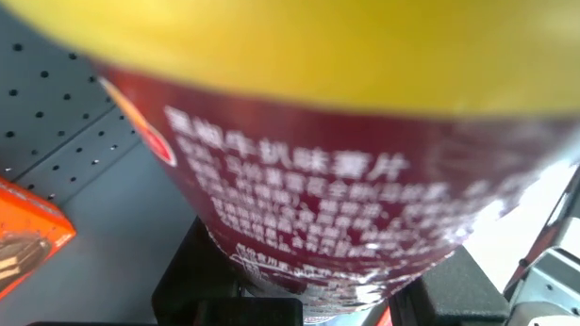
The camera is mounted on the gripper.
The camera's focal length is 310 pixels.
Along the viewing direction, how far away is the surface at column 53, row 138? About 26.6 cm.
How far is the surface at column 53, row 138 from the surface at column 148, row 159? They're about 9.1 cm apart.
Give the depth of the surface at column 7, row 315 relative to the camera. 26.1 cm.
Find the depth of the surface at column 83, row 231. The surface at column 83, row 231 sits about 30.1 cm away.
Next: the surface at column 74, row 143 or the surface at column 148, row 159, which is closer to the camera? The surface at column 74, row 143 is closest.
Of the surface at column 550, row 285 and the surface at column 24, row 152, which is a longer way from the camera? the surface at column 550, row 285
